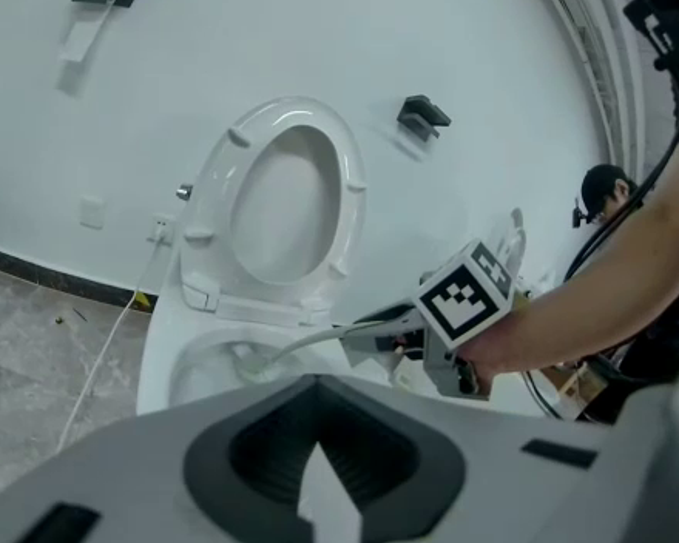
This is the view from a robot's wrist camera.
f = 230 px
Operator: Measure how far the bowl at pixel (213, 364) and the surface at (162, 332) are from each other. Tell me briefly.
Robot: roughly 164 mm
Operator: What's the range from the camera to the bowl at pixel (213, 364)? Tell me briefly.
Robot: Looks like 434 mm.
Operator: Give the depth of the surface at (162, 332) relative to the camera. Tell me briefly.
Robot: Estimated at 306 mm.
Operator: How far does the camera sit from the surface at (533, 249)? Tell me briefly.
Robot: Depth: 1693 mm.
